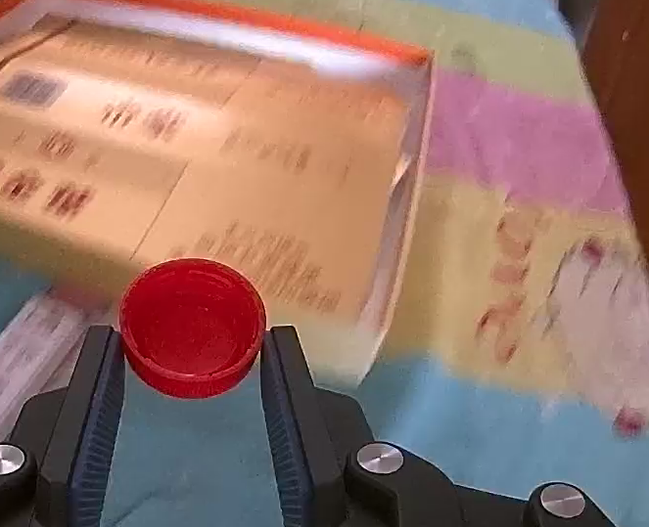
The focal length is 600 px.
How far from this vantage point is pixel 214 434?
0.693 feet

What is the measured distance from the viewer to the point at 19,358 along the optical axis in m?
0.204

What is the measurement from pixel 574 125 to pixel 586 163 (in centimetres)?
4.7

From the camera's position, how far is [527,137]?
382 millimetres

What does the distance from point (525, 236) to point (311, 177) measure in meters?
0.119

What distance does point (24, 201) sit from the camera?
268 millimetres

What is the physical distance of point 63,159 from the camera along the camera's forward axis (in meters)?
0.289

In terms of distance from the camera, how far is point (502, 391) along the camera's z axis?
24.6cm

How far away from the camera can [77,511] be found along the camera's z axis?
0.224 ft

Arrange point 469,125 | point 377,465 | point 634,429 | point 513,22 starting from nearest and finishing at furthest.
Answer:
1. point 377,465
2. point 634,429
3. point 469,125
4. point 513,22

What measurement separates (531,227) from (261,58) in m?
0.206

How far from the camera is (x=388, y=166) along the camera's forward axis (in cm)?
32.2

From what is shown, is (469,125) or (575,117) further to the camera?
(575,117)

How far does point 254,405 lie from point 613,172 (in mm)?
293

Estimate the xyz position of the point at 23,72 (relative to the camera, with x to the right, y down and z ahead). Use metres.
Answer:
(-0.186, -0.118, 0.330)

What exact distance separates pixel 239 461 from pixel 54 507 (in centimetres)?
14.5

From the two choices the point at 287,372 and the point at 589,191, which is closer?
the point at 287,372

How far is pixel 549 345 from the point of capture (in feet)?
0.877

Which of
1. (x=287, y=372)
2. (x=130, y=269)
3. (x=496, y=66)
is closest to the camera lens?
(x=287, y=372)

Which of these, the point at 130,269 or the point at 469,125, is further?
the point at 469,125

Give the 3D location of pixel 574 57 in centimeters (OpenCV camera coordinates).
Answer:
(23.5, -17.6, 49.7)

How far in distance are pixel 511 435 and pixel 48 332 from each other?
7.39 inches

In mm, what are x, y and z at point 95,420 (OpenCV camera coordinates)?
(-33, 24, 83)
